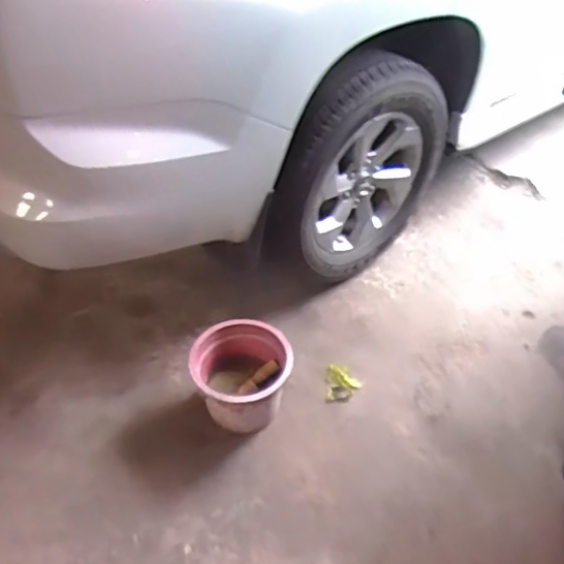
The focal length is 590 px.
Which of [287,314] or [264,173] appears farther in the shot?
[287,314]

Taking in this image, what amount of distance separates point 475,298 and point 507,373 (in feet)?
0.912

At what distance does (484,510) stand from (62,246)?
46.38 inches

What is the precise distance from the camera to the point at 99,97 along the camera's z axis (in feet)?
3.488

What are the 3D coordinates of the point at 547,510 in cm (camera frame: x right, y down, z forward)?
(64.9, 55.9, 144.0)

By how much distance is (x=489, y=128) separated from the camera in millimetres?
2164

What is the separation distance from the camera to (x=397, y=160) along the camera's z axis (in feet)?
6.117

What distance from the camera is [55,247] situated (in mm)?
1255

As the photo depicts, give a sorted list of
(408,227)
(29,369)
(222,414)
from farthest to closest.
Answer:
(408,227), (29,369), (222,414)

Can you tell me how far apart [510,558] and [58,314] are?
149.2 centimetres

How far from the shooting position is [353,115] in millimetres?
1556

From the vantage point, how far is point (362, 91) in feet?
4.994

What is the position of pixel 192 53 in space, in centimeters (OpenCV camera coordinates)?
(-16.7, -42.8, 110.4)

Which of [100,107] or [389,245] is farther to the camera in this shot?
[389,245]

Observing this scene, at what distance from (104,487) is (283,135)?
0.978 m

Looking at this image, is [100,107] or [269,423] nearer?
[100,107]

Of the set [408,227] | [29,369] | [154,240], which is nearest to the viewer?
[154,240]

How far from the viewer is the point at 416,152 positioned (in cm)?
186.3

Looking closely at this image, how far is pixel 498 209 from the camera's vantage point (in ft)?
7.386

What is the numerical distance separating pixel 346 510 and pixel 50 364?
1.036 metres

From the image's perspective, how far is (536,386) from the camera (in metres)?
1.745

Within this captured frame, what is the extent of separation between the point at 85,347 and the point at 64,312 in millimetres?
146

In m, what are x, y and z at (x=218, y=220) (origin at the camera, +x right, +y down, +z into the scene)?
(-0.148, -0.143, 1.373)
